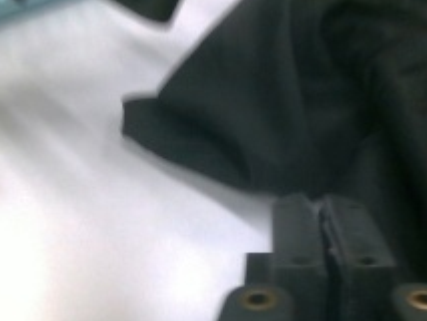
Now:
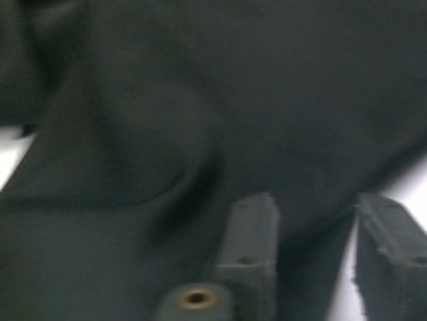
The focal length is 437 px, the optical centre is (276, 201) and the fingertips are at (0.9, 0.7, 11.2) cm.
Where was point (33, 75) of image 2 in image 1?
[317, 163]
